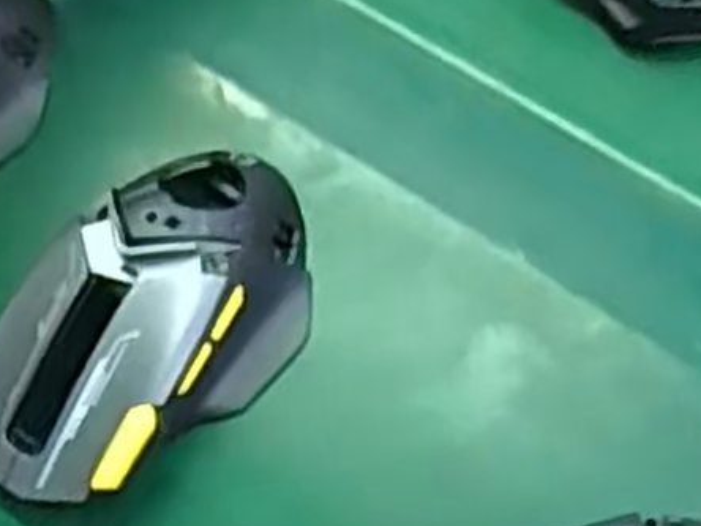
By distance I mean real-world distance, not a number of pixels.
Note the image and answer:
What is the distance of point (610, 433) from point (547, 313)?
4.2 centimetres

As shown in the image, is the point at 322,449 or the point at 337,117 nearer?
the point at 322,449

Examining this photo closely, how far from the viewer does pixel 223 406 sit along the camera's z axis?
0.379 meters

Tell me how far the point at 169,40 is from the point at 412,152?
9.9cm

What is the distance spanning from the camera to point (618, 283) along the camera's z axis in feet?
1.240

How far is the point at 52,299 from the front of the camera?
14.38 inches

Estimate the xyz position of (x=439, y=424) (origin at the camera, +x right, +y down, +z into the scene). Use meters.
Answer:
(0.027, 0.048, 0.370)

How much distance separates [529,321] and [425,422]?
0.148ft

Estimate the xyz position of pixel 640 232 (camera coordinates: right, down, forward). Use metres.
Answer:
(0.092, -0.009, 0.381)

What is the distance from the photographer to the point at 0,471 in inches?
14.29

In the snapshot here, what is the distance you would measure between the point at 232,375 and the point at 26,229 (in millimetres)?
90

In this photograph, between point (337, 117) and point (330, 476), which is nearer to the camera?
point (330, 476)

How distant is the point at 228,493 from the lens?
0.370 metres

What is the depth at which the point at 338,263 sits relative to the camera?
394 millimetres

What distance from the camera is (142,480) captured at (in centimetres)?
37.4

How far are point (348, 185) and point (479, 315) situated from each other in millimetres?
61

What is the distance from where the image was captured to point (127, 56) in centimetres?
43.4

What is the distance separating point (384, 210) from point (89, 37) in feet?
0.409

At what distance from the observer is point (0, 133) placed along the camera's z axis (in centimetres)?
41.1

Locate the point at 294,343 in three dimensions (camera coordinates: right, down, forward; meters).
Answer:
(-0.017, 0.025, 0.383)
